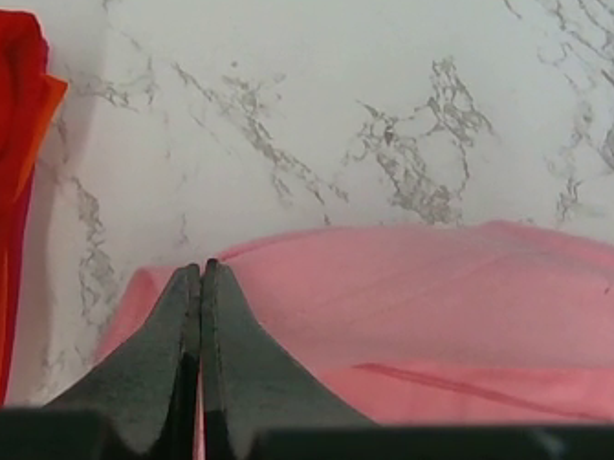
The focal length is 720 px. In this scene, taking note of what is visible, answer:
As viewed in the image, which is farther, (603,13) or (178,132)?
(603,13)

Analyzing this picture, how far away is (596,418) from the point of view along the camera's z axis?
0.311 meters

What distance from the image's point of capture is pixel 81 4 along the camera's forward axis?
15.28 inches

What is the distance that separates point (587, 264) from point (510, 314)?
0.042 meters

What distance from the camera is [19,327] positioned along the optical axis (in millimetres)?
328

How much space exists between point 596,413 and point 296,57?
218 mm

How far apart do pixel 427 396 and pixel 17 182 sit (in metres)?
0.200

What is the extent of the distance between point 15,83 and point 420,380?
0.709 ft

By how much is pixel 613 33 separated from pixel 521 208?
115mm

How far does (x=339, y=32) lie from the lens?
1.277ft

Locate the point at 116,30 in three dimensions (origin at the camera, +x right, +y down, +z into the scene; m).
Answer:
(-0.105, -0.111, 0.384)

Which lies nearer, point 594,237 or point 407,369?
point 407,369

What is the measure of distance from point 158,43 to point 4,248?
0.145m

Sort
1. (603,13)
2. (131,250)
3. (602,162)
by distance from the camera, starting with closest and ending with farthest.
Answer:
1. (131,250)
2. (602,162)
3. (603,13)

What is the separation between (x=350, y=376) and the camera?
0.312 metres

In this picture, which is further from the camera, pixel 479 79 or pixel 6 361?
pixel 479 79

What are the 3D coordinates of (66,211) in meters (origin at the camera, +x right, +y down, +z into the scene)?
(-0.120, -0.009, 0.348)

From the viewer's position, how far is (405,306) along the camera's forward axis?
320 mm

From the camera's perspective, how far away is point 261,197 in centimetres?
35.6

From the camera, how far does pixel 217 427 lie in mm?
73

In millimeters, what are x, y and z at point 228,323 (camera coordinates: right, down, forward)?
(-12, 14, 110)

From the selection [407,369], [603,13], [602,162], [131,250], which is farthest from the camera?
[603,13]

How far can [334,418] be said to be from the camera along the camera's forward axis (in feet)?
0.264
